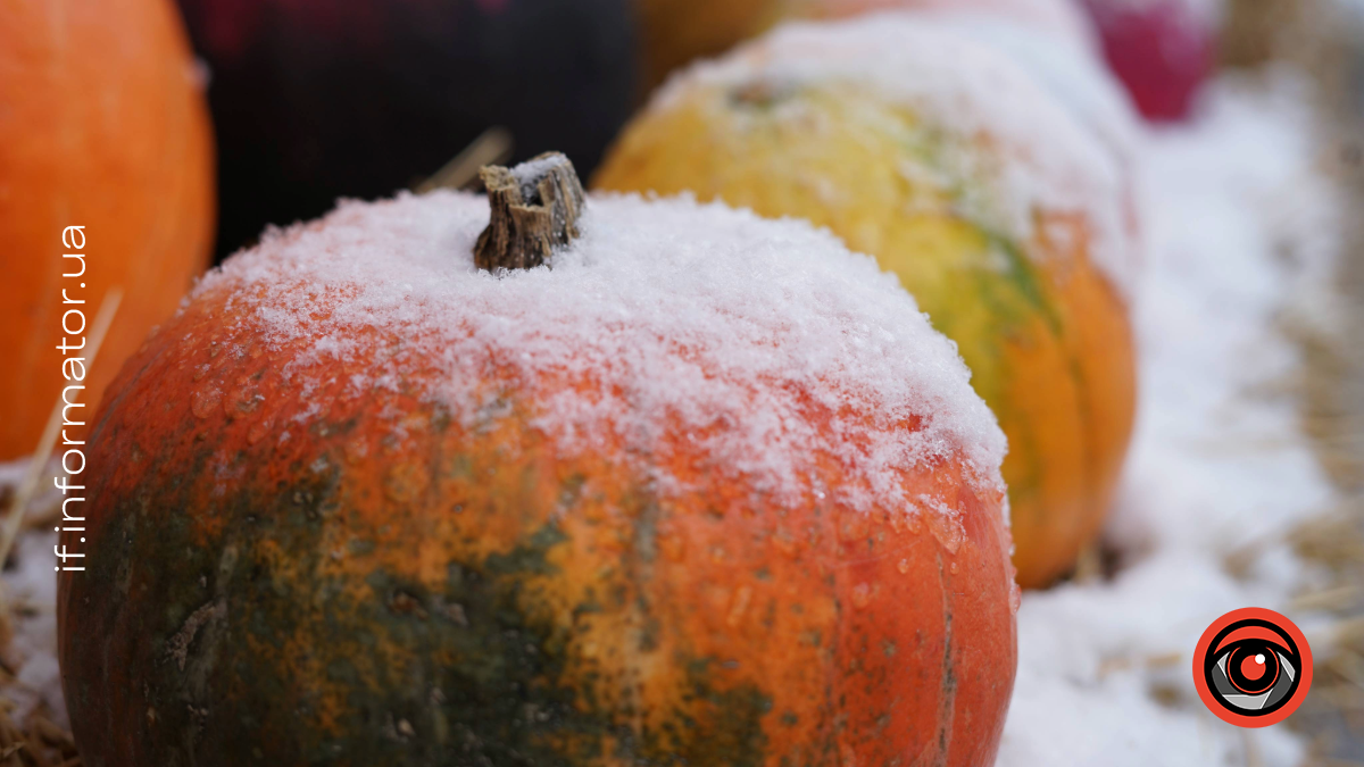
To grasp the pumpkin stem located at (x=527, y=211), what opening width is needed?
0.030 m
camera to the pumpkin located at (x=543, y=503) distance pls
0.353 m
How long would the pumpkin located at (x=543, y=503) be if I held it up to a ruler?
0.227 m
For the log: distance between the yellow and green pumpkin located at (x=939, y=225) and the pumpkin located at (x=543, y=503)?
0.256 m
